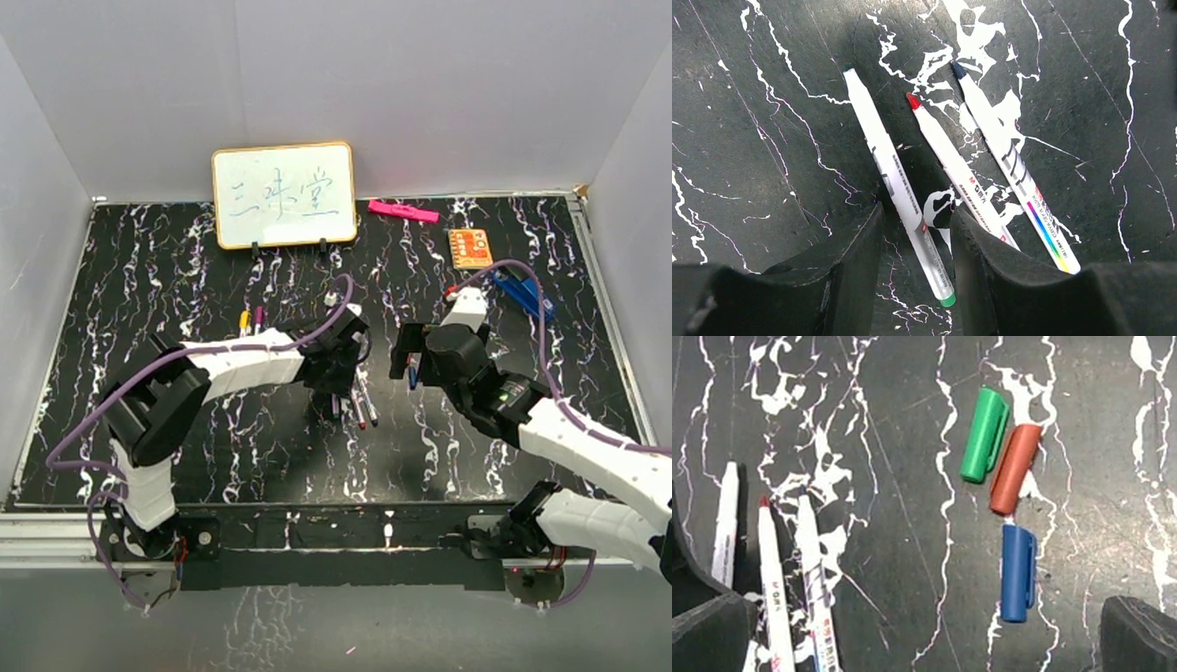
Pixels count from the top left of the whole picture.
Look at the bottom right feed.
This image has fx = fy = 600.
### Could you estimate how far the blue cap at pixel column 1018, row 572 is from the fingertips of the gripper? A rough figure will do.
That's about 12 cm.

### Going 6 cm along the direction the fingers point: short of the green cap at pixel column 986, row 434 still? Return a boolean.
true

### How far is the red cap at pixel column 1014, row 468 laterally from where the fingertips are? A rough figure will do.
4 cm to the right, roughly.

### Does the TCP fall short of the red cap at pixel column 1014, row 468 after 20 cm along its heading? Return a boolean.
false

